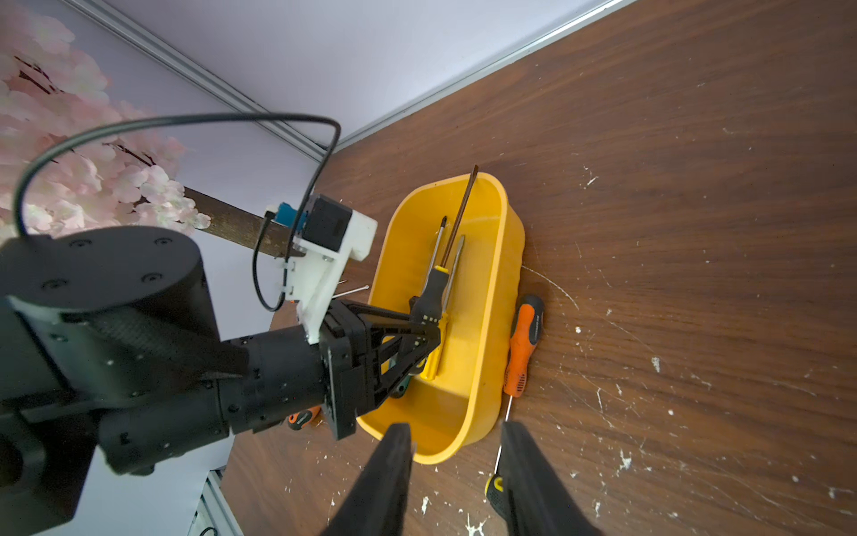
1. Give the straight-line distance between the orange-and-black screwdriver located at (531, 306) and the tool tip. Measure in meters. Roughly is fine.
approximately 0.19 m
